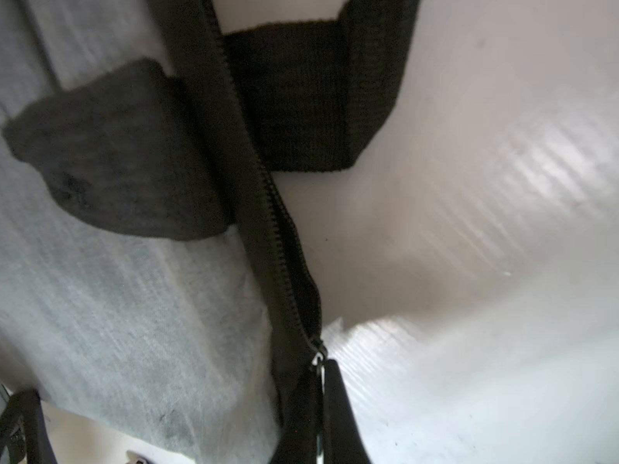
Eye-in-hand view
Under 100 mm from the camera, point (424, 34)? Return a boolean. true
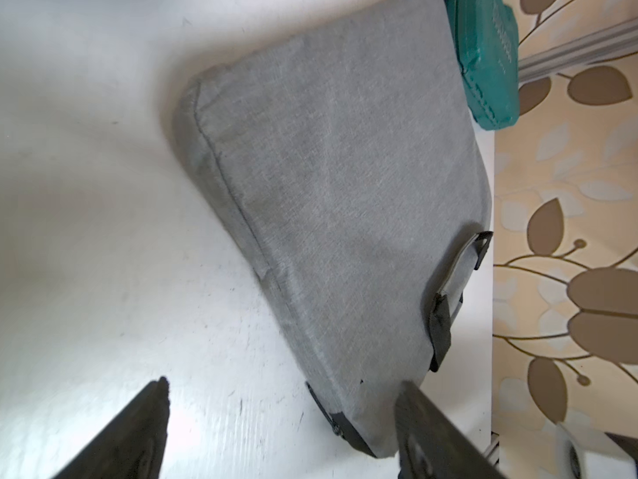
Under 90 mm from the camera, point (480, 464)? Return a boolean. true
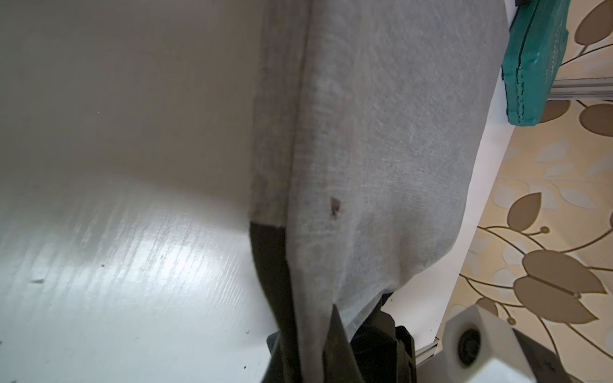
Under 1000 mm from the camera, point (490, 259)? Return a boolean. true
